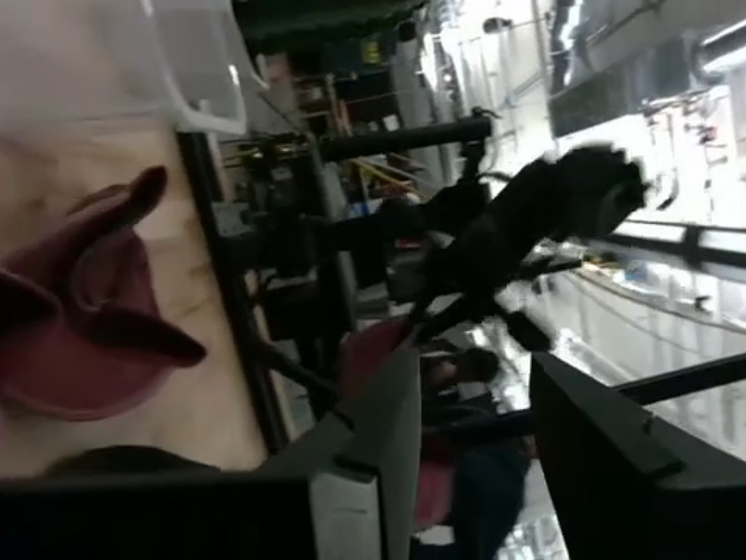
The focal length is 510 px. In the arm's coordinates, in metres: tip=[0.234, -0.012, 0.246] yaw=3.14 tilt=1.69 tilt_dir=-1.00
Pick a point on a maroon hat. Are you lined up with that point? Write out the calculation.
Maroon hat: pixel (87, 375)
Where the gripper would land if lowered vertically: left of the image
Offset right in the image ~ -0.071 m, after correcting for the viewing angle (in raw pixels, the point is right of the landing spot)
Offset up in the image ~ 0.246 m
Image right, in the arm's axes = (cos(yaw), sin(yaw)) = (cos(3.14), sin(3.14)) = (-1.000, 0.002)
Image up, in the arm's axes = (-sin(yaw), cos(yaw)) = (-0.002, -1.000)
Move = offset right * image right + offset up * image up = -0.071 * (-1.000, 0.002) + 0.246 * (-0.002, -1.000) = (0.071, -0.246) m
Goal = tip + move = (0.234, -0.012) + (0.071, -0.246) = (0.305, -0.258) m
Distance to move = sqrt(0.071**2 + (-0.246)**2) = 0.256 m
Lined up (within 0.02 m)? 0.256 >= 0.02, so no
